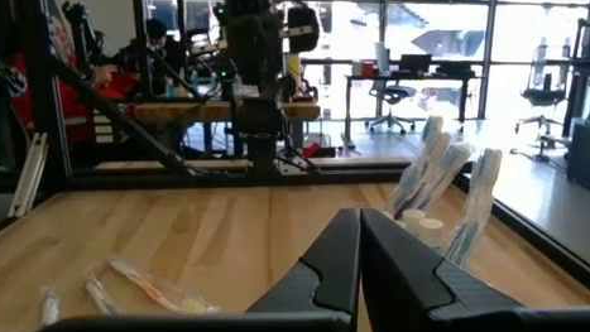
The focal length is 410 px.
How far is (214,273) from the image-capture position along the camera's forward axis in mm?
485

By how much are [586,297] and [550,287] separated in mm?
35

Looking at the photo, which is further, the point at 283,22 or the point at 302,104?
the point at 302,104

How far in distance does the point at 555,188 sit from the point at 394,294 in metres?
3.482

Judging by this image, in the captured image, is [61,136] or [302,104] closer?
[61,136]

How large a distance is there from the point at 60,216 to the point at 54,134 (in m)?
0.161

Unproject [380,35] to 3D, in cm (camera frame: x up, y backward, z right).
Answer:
(138.9, -431.5, 92.0)

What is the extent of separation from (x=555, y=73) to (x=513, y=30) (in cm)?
64.3

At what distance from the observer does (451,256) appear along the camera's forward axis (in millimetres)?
353

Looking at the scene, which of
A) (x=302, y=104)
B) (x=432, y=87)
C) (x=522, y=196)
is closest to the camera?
(x=302, y=104)

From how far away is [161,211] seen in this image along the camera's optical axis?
660 millimetres

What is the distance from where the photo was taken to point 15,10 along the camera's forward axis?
66.5 centimetres

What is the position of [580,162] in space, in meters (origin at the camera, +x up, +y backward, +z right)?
(0.029, -2.976, 2.185)

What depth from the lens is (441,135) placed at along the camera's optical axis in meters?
0.389

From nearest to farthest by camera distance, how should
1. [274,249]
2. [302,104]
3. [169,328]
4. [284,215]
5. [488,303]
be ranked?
1. [169,328]
2. [488,303]
3. [274,249]
4. [284,215]
5. [302,104]

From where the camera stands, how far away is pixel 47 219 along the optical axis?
640 millimetres

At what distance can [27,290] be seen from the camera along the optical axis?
45.7 centimetres

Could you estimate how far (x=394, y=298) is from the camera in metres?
0.074

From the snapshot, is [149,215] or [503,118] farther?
[503,118]

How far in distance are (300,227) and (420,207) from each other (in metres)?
0.224

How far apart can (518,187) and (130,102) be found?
105.31 inches

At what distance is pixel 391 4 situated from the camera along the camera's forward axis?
4.246 metres

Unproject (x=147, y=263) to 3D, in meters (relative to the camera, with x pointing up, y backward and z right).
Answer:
(-0.117, -0.510, -0.176)
